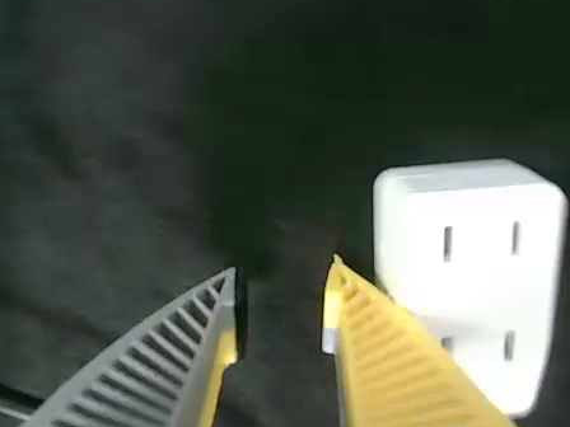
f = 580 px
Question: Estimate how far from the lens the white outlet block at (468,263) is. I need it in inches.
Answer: 4.3 in

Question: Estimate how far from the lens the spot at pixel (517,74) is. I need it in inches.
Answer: 4.4 in

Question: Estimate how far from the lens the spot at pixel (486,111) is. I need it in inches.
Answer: 4.6 in

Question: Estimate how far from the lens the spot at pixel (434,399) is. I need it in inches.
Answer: 3.4 in

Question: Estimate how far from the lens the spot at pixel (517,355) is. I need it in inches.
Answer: 4.6 in

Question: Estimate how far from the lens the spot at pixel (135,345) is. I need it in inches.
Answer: 4.0 in

